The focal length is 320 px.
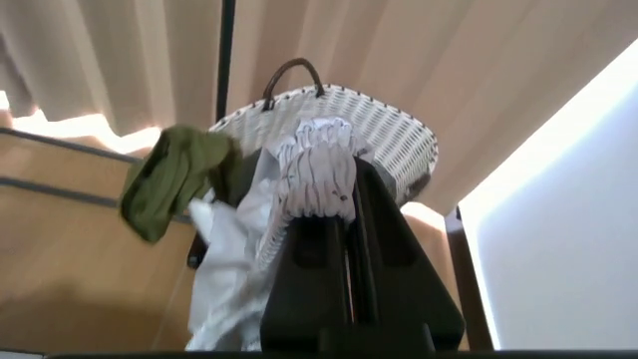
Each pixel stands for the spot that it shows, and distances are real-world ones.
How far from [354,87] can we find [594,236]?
64.4 centimetres

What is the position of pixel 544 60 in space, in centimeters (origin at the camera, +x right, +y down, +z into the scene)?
(52.8, -28.2, 75.0)

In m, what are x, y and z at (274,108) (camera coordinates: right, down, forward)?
(-0.087, -0.142, 0.636)

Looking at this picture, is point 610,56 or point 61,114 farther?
point 61,114

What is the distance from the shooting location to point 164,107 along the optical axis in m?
0.930

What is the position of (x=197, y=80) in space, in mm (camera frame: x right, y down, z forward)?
(-332, -275, 880)

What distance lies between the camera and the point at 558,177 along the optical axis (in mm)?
828

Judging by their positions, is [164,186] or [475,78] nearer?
[164,186]

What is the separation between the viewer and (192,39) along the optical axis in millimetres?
783

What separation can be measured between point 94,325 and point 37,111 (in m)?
0.684

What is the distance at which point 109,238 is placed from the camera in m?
0.829

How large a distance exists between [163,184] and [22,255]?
2.020ft

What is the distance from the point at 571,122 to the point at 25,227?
141.5cm

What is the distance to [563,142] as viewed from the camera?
2.764 feet

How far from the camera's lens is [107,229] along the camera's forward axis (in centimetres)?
84.1

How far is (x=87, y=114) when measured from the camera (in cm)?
99.8

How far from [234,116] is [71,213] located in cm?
60.4

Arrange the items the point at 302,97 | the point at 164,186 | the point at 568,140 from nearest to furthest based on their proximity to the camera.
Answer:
1. the point at 164,186
2. the point at 302,97
3. the point at 568,140

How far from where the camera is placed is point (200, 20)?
756mm

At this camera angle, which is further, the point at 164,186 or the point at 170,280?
the point at 170,280

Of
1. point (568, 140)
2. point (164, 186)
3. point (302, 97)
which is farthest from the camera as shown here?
point (568, 140)

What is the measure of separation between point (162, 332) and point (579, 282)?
3.092ft

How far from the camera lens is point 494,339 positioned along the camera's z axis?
2.865 feet
